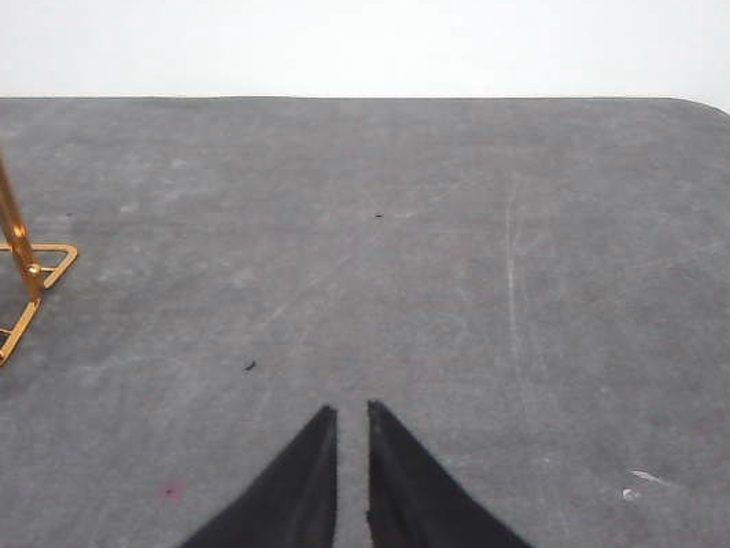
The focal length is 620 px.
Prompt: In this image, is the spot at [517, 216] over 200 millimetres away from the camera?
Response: yes

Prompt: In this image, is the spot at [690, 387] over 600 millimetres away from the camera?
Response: no

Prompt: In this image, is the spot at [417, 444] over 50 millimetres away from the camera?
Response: yes

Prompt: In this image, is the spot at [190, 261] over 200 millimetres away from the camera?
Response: yes

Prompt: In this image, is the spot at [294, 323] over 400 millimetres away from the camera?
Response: no

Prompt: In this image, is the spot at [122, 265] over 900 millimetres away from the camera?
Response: no

